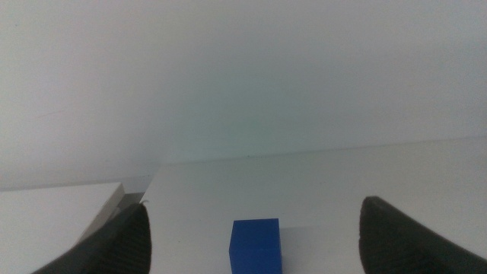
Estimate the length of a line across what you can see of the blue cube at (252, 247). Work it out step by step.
Actual size ≈ 5.0 cm
Opposite edges: (229, 248), (280, 246)
Size in the image = √((280 − 229)² + (248 − 246)²) = 51 px
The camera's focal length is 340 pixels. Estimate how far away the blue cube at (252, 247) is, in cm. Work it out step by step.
Depth = focal length × actual size ÷ size in the image = 340 × 5.0 ÷ 51 = 33.3 cm
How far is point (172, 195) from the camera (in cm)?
55.4
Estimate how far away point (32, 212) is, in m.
0.546
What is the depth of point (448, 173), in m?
0.522
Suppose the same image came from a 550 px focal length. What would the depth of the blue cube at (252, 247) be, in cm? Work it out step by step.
Depth = focal length × actual size ÷ size in the image = 550 × 5.0 ÷ 51 = 53.9 cm
